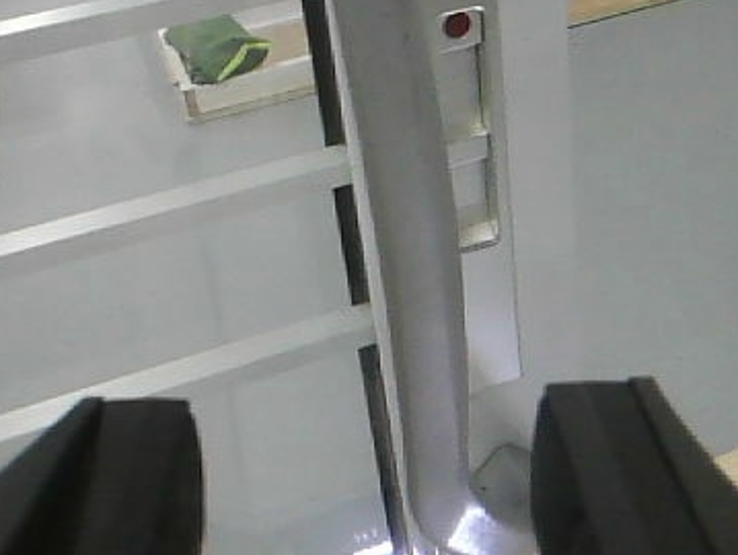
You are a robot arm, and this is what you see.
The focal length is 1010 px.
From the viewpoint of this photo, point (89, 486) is 10.1 centimeters away.
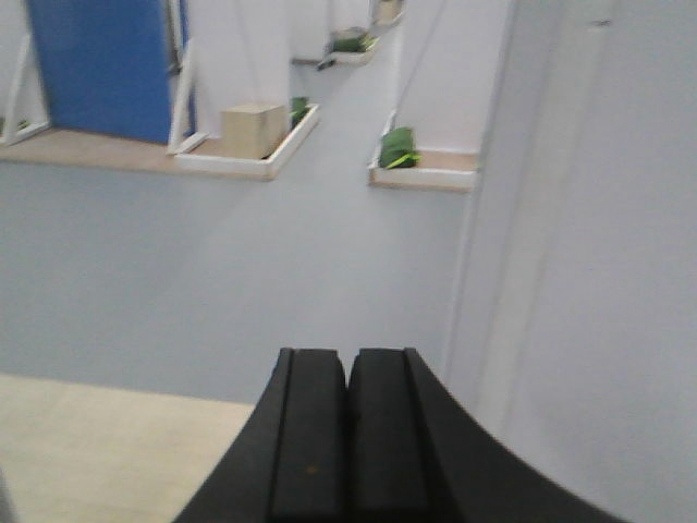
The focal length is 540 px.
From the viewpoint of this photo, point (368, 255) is 226.5 centimeters away.
